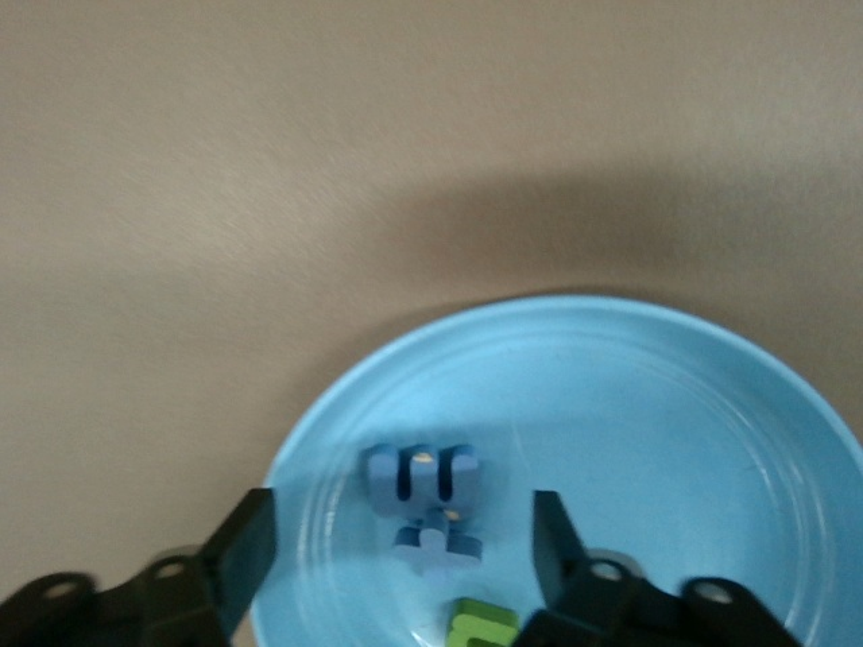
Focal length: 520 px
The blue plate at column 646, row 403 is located 0.088 metres from the end effector's fingertips.
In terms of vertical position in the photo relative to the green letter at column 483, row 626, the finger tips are further up.
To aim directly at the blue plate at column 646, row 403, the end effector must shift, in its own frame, up.
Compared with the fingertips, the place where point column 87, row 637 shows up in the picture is lower.
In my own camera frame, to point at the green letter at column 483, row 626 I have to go down.
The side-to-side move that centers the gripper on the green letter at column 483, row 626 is 0.027 metres right.
